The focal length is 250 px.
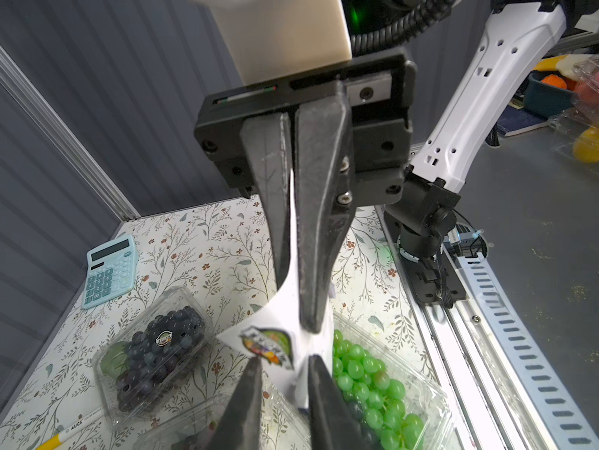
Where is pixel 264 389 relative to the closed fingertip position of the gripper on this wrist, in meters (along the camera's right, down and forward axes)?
(-0.046, 0.174, 0.270)

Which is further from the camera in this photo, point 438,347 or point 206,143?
point 438,347

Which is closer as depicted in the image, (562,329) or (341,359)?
(341,359)

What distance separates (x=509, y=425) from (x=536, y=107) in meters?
0.653

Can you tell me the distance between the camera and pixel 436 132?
360mm

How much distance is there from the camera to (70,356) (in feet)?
1.507

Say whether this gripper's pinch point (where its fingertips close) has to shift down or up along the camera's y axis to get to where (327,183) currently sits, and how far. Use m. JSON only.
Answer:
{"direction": "up", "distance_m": 0.064}

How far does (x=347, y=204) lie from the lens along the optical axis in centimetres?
12.9

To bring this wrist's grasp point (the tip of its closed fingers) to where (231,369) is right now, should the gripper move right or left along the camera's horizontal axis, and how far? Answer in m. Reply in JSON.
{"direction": "left", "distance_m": 0.102}

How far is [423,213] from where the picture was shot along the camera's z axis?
0.358m

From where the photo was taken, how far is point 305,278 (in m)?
0.086

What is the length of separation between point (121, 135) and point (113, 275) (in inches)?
13.25

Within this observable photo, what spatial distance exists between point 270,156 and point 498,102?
36.1cm

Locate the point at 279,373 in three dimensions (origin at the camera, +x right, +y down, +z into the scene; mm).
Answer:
(-7, 48, 88)

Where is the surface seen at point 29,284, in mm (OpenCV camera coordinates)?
(-585, 120, 506)

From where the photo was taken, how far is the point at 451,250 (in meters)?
0.458

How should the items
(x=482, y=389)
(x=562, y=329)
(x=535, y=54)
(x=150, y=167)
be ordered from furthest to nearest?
(x=150, y=167)
(x=562, y=329)
(x=482, y=389)
(x=535, y=54)

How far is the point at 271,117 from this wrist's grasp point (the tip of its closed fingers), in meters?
0.092

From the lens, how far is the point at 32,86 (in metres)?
0.538

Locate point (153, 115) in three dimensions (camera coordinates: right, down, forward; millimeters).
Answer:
(-361, -251, 595)

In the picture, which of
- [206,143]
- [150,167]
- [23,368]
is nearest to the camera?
[206,143]

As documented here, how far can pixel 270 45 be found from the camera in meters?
0.102

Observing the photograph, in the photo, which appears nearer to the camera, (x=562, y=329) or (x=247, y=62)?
(x=247, y=62)

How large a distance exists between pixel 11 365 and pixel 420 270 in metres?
0.786

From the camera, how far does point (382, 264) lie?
46.7cm

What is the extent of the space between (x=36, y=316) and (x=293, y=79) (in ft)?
2.424

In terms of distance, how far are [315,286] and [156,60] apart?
0.639 meters
